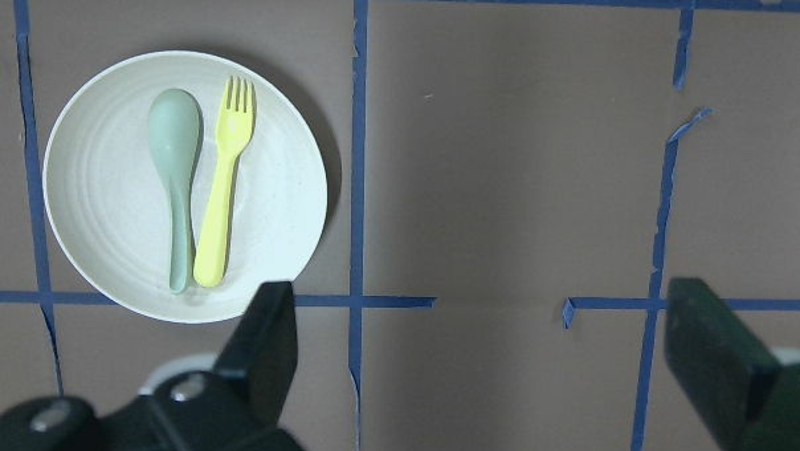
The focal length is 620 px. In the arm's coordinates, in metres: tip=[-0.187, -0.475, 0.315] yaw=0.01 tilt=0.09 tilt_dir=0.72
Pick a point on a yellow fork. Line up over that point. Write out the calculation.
Yellow fork: at (221, 187)
Spot straight below the gripper: (431, 138)
Gap right in the image ≈ -0.153 m
Gap up in the image ≈ -0.031 m
Image right, in the arm's axes = (cos(yaw), sin(yaw)) = (cos(0.01), sin(0.01)) = (1.000, 0.010)
Image up, in the arm's axes = (-sin(yaw), cos(yaw)) = (-0.010, 1.000)
Move = gap right × image right + gap up × image up = -0.153 × (1.000, 0.010) + (-0.031) × (-0.010, 1.000) = (-0.153, -0.033) m
New position = tip + move = (-0.187, -0.475) + (-0.153, -0.033) = (-0.340, -0.508) m
Distance to move = √((-0.153)² + (-0.033)²) = 0.157 m
Lined up before the move (within 0.02 m)? 0.157 ≥ 0.02, so no
